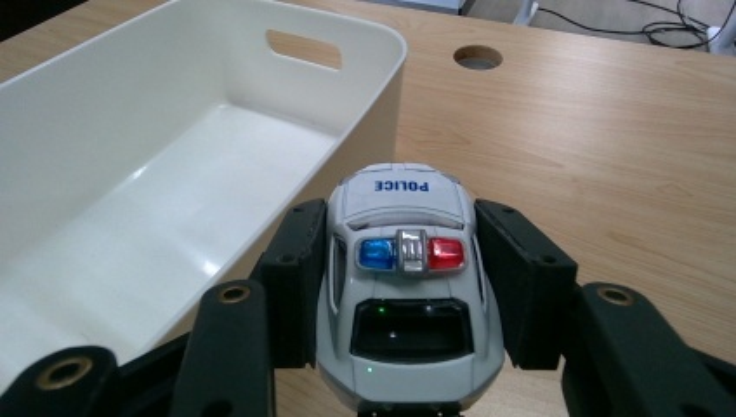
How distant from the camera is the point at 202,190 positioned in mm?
285

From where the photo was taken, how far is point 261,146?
1.023 ft

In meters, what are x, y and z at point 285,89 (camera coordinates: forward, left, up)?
(0.317, 0.069, 0.100)

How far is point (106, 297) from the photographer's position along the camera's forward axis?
9.13 inches

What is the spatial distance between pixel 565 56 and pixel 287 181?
1.014 ft

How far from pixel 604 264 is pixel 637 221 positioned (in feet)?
0.154

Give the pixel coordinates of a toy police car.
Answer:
(403, 278)

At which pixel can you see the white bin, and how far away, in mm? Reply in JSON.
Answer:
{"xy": [129, 172], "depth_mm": 293}

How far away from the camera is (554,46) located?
15.55 inches

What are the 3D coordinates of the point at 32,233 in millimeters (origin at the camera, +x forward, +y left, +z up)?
(248, 222, -17)

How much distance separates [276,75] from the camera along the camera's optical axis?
0.312 metres

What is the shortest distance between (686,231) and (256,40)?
1.101 ft

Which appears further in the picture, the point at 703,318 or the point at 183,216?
the point at 183,216

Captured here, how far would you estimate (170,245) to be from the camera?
25.4cm

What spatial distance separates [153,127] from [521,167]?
291mm

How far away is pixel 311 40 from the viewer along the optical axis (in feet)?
1.385

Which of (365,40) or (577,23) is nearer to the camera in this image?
(365,40)

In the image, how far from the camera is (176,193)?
283 millimetres

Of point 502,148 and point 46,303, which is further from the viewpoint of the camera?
point 502,148
